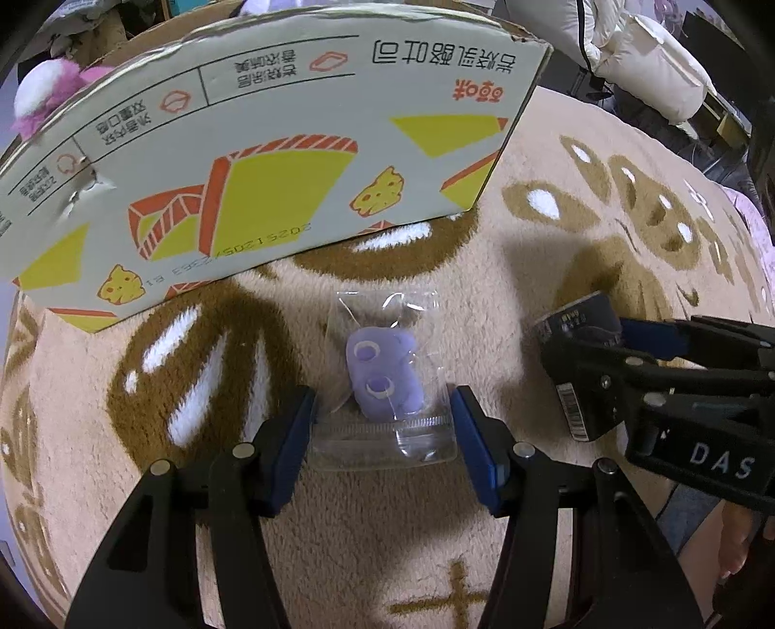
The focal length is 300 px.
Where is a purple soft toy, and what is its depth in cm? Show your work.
Position in the image: (386, 383)
Edges: (377, 327), (391, 420)
Span in the image = sqrt((391 - 377)^2 + (420 - 327)^2) = 94 px
True span ≈ 4.0 cm
Distance = focal length * true span / span in the image = 300 * 4.0 / 94 = 12.8 cm
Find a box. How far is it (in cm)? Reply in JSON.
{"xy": [248, 142], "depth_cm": 7.4}
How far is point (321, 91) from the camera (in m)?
0.067
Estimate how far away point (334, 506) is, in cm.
10.5
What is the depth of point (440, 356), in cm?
13.2
